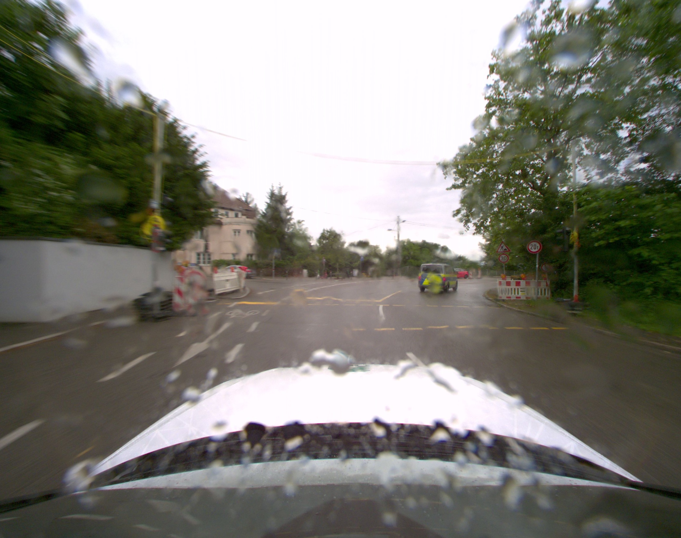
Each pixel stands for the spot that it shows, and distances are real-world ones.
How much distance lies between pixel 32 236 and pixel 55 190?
1278 mm

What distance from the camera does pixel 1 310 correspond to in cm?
621

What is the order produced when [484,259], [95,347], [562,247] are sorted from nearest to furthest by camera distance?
1. [95,347]
2. [562,247]
3. [484,259]

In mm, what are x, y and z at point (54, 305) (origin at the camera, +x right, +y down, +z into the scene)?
(-7514, 970, 6576)

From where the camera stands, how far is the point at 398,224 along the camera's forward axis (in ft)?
133

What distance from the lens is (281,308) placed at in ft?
30.6

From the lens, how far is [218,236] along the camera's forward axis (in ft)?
110

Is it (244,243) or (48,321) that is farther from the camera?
(244,243)

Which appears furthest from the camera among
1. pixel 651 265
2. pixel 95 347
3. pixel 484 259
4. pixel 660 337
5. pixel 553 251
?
pixel 484 259

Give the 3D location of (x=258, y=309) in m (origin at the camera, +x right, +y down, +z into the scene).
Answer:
(-3.10, 1.47, 9.13)

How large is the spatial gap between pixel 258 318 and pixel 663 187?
15.7 m

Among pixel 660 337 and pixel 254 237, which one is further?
pixel 254 237

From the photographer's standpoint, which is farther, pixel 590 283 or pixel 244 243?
pixel 244 243

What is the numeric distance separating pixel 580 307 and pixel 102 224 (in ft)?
52.4

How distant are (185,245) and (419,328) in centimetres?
1149

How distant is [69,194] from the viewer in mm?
6752

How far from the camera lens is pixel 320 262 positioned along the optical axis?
146ft

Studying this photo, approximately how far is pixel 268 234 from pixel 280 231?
1618mm

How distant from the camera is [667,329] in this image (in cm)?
616

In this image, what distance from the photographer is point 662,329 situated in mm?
6288

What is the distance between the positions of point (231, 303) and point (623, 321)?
41.9ft

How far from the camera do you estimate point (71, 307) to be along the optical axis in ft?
23.1

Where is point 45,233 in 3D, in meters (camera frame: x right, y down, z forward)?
(-7.87, -0.89, 6.68)
